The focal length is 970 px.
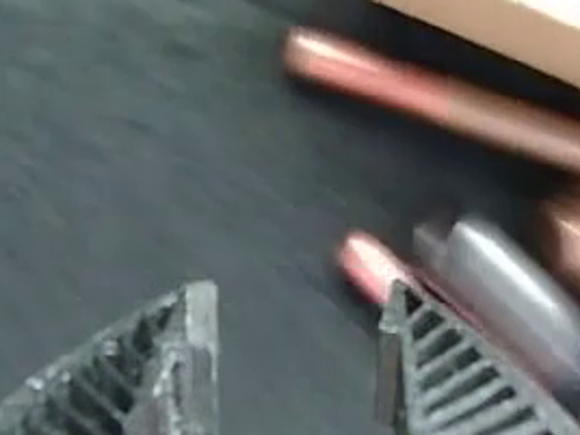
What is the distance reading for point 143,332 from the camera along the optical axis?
120mm

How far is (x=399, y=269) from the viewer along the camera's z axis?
0.18 meters

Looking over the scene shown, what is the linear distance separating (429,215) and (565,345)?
0.115 ft

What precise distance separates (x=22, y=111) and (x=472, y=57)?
86 mm

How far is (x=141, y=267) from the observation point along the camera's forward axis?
17.9cm

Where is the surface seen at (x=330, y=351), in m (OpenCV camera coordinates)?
(0.008, 0.026, 0.186)

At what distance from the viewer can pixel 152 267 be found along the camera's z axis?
179mm

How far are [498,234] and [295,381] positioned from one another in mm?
47

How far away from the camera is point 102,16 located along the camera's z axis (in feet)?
0.58

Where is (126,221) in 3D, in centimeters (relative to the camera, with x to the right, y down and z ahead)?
(-3.0, 0.1, 17.8)

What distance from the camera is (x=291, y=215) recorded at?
184 millimetres

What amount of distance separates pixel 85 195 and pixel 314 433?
0.203ft

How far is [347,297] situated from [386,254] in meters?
0.01

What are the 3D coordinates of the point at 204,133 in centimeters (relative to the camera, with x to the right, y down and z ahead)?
(-1.6, -1.6, 18.0)

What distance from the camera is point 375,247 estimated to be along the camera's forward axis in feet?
0.61

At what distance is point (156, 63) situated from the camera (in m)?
0.18

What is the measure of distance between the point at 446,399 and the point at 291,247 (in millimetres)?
81

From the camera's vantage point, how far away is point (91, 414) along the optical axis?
0.11 m
